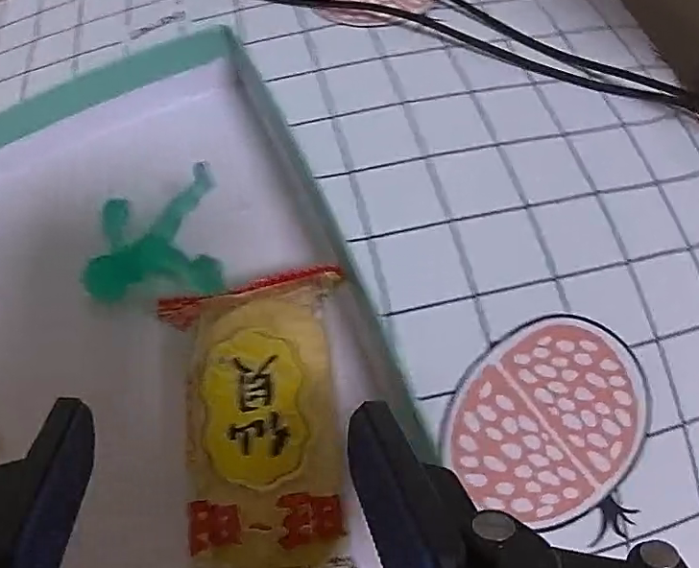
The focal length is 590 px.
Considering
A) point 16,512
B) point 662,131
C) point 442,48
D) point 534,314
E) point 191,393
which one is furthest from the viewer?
point 442,48

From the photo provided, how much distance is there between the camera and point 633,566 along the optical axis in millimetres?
74

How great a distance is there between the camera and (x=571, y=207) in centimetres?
20.4

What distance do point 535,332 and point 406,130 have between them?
9.3 cm

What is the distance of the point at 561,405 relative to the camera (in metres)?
0.17

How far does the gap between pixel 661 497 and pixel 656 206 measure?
104mm

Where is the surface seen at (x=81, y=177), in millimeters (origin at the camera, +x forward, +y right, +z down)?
(221, -108, -44)

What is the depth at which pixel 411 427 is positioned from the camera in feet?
0.49

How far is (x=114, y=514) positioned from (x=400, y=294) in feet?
0.37

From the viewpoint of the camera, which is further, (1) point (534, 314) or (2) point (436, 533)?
(1) point (534, 314)

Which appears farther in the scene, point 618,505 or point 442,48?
point 442,48

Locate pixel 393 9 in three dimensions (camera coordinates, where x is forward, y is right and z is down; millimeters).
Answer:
(255, 25, -126)

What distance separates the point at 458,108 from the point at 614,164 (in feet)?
0.22

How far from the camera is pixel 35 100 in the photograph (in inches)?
8.21

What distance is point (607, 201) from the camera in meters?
0.20

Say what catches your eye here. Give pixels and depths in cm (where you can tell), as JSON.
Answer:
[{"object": "yellow snack packet", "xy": [264, 443], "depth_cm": 14.2}, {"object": "black cable", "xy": [445, 22]}]

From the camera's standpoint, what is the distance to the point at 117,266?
0.18 meters

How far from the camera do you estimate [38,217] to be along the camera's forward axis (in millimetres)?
212
